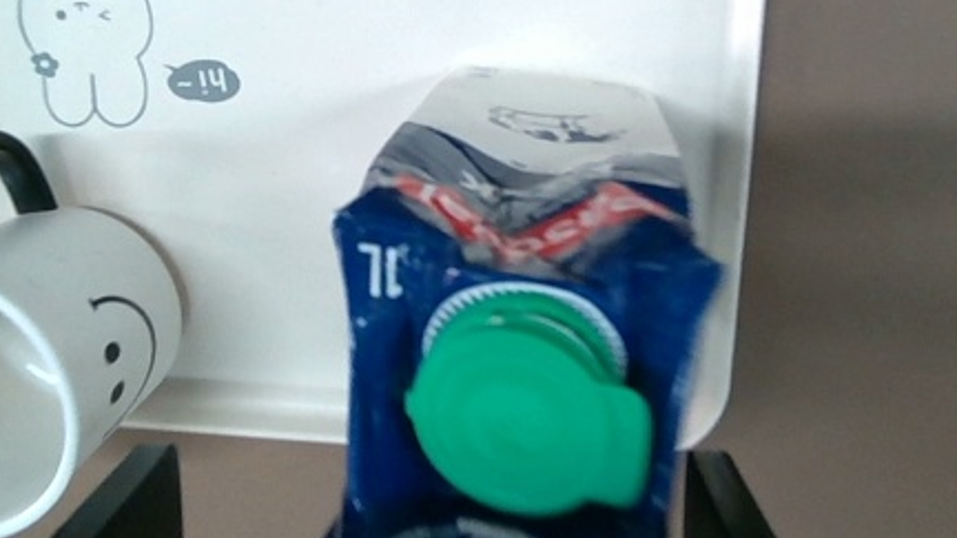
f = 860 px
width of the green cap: 0.03 meters
